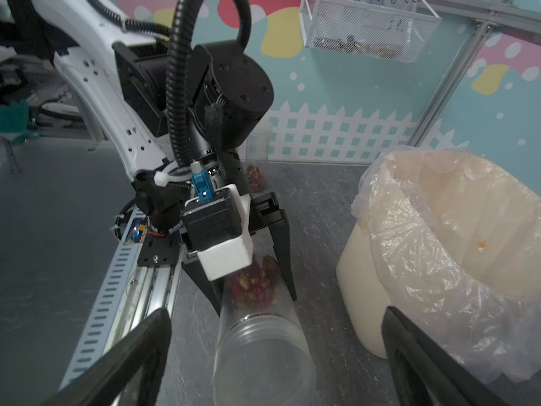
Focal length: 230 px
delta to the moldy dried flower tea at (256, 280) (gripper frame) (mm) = left by 19; down by 63; forward by 85
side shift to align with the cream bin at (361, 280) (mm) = right by 132
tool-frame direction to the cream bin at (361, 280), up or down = down
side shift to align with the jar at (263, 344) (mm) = left by 9
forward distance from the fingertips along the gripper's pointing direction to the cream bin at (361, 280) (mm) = 204
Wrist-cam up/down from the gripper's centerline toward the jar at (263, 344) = down
